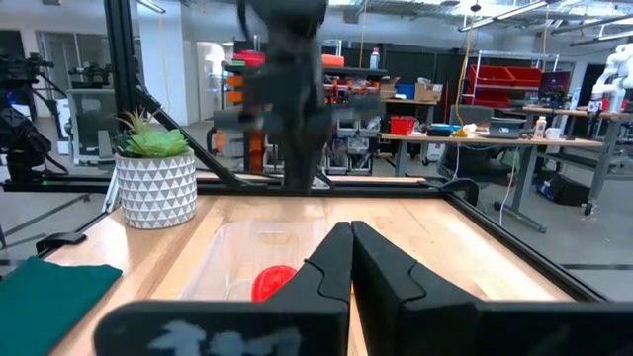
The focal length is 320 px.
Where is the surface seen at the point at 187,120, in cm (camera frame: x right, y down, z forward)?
(-217.8, -99.7, 532.9)

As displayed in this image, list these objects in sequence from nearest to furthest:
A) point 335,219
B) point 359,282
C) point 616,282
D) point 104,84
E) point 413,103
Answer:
1. point 359,282
2. point 335,219
3. point 616,282
4. point 104,84
5. point 413,103

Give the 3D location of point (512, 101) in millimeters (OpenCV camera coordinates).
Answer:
(2930, -1182, 4783)

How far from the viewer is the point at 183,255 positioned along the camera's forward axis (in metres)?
0.492

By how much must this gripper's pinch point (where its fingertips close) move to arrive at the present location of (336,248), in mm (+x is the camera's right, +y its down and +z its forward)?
(-6, -1, -28)

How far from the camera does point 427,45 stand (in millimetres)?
5019

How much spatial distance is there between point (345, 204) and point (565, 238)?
9.317 feet

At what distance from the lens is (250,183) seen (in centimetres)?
76.9

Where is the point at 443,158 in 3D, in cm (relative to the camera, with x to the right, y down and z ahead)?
(127.9, -21.6, 325.8)

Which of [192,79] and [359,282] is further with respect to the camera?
[192,79]

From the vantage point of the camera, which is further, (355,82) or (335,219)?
(355,82)

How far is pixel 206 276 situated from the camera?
0.443 m

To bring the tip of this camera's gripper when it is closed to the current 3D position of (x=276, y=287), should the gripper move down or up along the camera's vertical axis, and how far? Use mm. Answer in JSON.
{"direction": "down", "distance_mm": 97}

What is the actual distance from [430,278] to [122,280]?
0.472 meters

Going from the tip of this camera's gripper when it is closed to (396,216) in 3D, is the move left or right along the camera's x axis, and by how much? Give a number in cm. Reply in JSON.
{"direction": "right", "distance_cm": 15.6}

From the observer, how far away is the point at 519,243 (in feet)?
1.772

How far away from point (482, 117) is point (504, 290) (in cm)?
296.6

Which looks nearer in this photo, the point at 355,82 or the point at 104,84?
the point at 355,82

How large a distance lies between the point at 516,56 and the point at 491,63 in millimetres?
430

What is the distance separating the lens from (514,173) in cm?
313.8

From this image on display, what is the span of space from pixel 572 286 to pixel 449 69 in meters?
4.881

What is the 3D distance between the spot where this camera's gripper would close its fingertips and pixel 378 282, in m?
0.038

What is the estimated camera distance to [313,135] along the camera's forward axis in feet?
1.089

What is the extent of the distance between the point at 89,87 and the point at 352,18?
3628 millimetres

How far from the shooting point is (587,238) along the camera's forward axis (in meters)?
2.697

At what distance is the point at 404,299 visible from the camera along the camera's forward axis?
58 millimetres

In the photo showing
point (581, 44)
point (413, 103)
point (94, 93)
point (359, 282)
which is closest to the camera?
point (359, 282)
